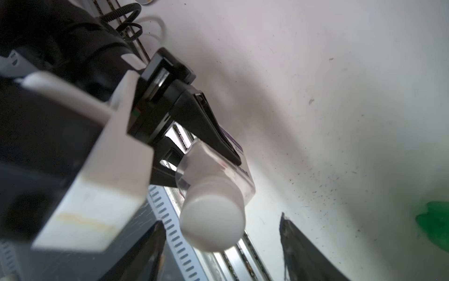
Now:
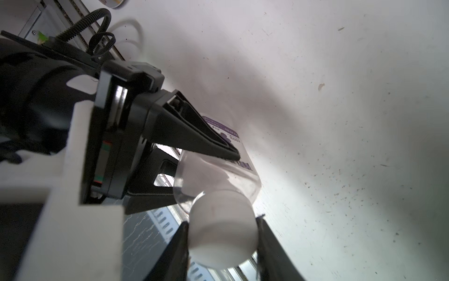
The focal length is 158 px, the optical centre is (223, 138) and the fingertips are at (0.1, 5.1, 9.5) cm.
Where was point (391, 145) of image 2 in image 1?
[360, 156]
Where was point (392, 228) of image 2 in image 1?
[355, 225]
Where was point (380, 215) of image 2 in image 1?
[347, 214]
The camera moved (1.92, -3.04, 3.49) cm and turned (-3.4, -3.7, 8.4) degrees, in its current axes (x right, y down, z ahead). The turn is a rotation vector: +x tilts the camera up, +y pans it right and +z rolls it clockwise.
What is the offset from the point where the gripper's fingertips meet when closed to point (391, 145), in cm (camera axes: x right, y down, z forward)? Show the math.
Match in image 1: (360, 156)
Lens distortion: small
Corrected for the turn = (360, 156) rotated by (3.4, 3.7, -8.4) degrees = (379, 125)
Shift in y = 125 - 145 = -20 px
Pixels from centre = 125 - 138 = -13 px
Depth = (focal length × move down - pixels from centre × move ahead) / shift = (158 × (-3.04) - (-13) × 3.49) / (-20) = (-480.32 - (-45.37)) / (-20) = -434.95 / (-20) = 21.7 cm
Right of the camera ≈ 23.2 cm
Down from the camera ≈ 0.8 cm
From the fingertips = (right, down, depth) - fingertips = (23.2, 0.8, 21.7) - (0.1, 5.1, 9.5) = (23.1, -4.3, 12.2) cm
Is that point where the fingertips would close? no
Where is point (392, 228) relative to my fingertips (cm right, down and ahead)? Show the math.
Match in image 1: (355, 225)
Lens distortion: small
Corrected for the turn = (355, 225) rotated by (3.4, 3.7, -8.4) degrees = (381, 197)
Shift in y = 197 - 228 = -31 px
Pixels from centre = 197 - 138 = 59 px
Depth = (focal length × move down - pixels from centre × move ahead) / shift = (158 × (-3.04) - 59 × 3.49) / (-31) = (-480.32 - 205.91) / (-31) = -686.23 / (-31) = 22.1 cm
Right of the camera ≈ 23.8 cm
Down from the camera ≈ 11.8 cm
From the fingertips = (right, down, depth) - fingertips = (23.8, 11.8, 22.1) - (0.1, 5.1, 9.5) = (23.7, 6.7, 12.6) cm
Is that point where the fingertips would close? no
